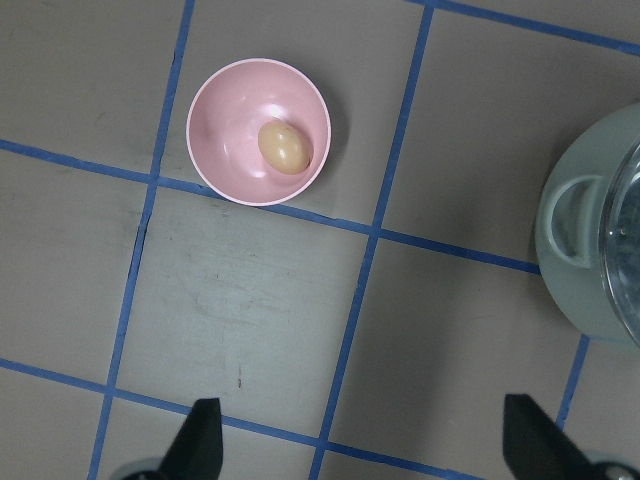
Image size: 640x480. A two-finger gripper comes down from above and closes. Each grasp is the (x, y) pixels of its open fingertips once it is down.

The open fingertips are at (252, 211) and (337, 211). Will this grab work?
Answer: No

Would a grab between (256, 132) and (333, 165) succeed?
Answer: Yes

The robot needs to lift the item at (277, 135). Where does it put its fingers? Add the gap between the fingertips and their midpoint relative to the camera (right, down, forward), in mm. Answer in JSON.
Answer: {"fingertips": [[262, 121], [262, 210]], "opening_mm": 90, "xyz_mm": [-63, -75, 473]}

